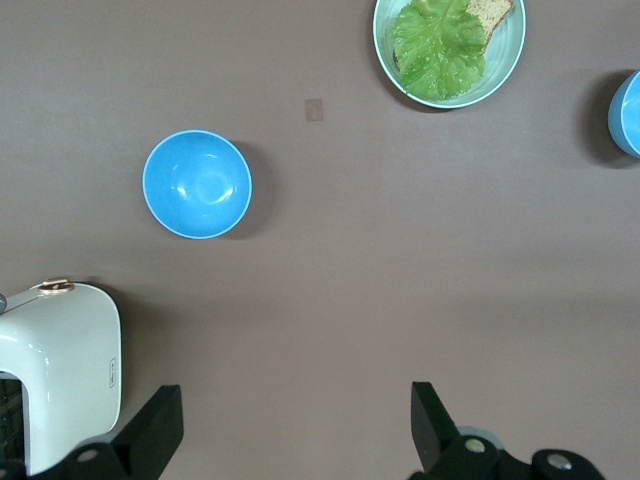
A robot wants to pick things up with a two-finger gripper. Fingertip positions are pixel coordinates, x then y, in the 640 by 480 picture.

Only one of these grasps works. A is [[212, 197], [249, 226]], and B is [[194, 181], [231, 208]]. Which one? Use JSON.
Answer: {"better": "A", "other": "too_narrow"}

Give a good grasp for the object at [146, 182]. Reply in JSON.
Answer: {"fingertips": [[203, 197], [253, 223]]}

